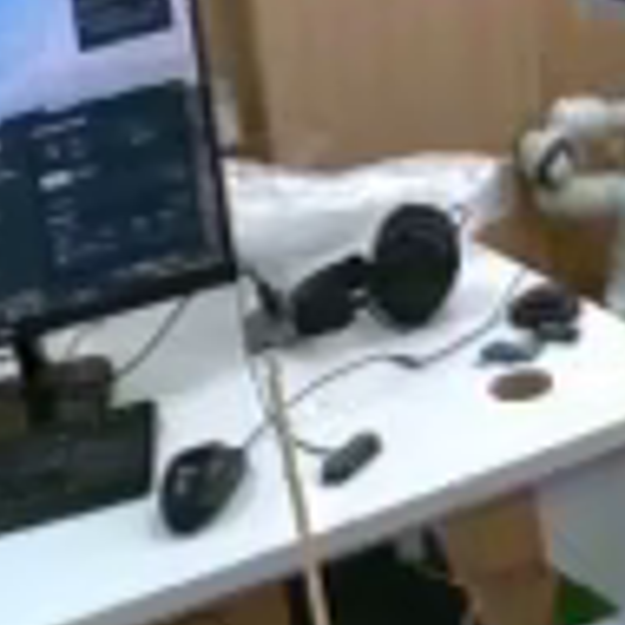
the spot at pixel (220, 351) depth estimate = 1.12 meters.
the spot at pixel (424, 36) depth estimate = 2.64 meters.
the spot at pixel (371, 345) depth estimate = 1.04 meters.
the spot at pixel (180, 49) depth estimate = 1.01 meters.
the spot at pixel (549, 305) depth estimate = 1.01 meters.
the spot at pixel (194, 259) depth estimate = 1.03 meters.
